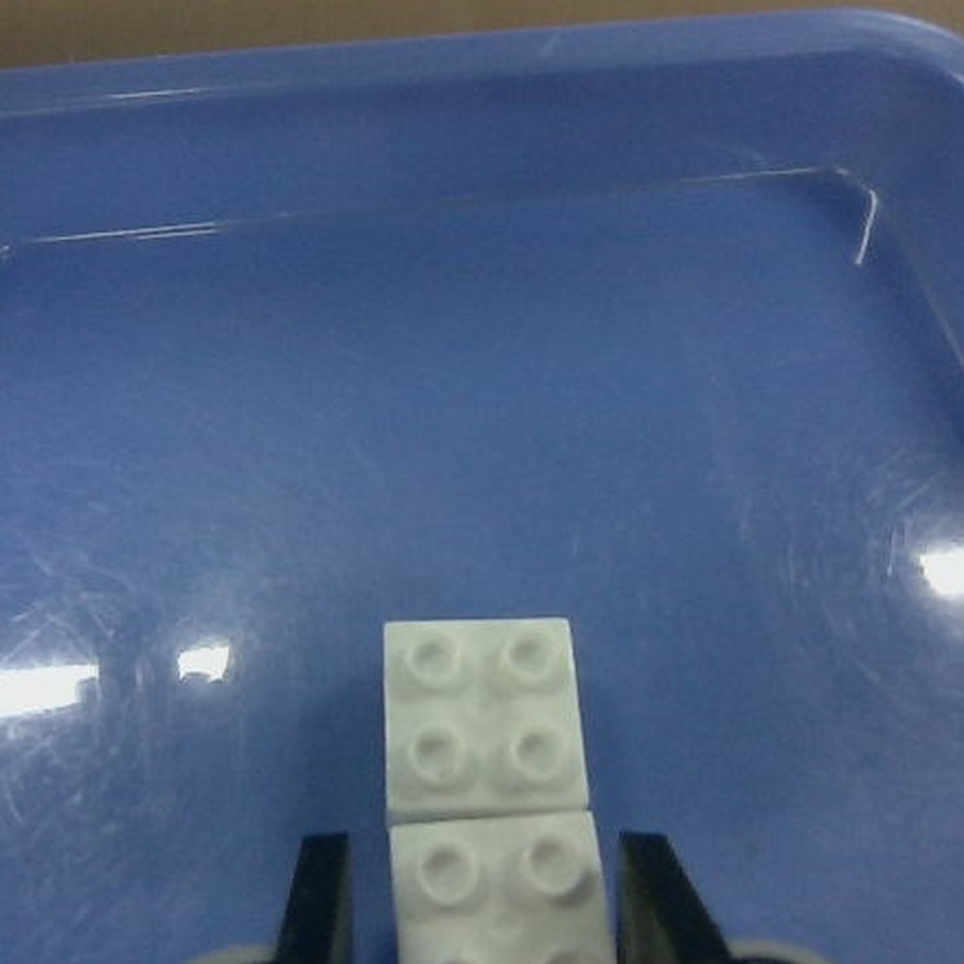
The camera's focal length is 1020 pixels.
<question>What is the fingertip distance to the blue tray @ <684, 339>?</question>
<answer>13.3 cm</answer>
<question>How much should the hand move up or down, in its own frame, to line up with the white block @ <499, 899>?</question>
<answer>0.2 cm up</answer>
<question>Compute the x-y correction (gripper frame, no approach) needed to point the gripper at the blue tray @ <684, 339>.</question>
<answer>5.0 cm to the right, 9.4 cm up</answer>
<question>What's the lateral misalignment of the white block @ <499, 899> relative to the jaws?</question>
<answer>0.2 cm to the right</answer>
